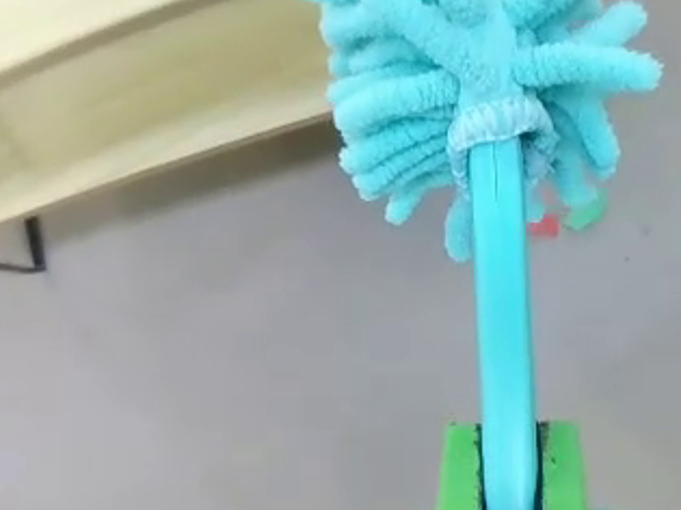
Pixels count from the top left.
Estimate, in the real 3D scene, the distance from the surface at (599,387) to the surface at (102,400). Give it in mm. 401 mm
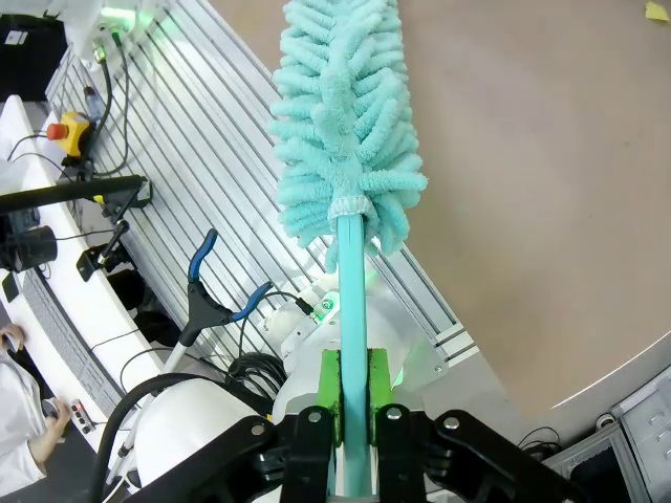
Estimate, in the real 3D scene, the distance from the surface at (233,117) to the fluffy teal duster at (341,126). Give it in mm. 503 mm
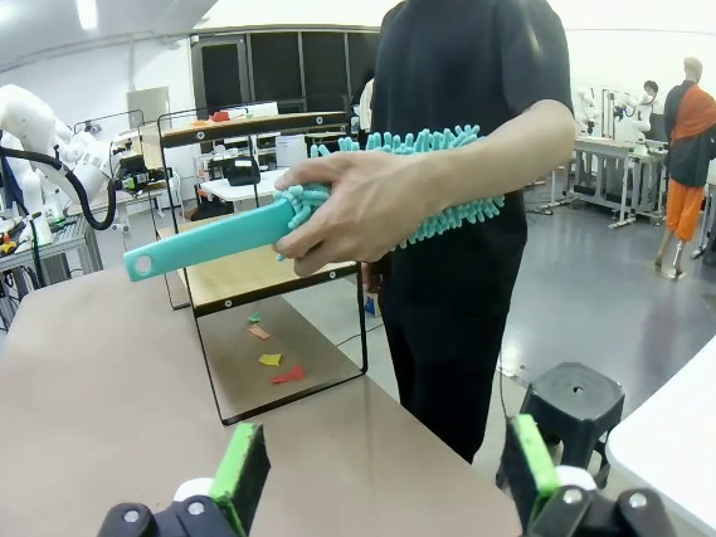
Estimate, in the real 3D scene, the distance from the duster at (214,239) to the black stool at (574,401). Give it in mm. 1131 mm
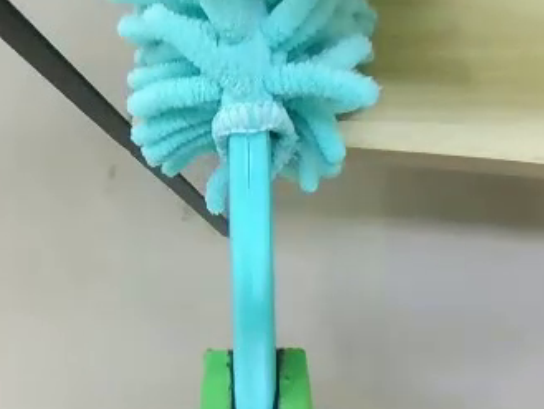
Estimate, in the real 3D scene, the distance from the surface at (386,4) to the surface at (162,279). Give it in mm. 222 mm
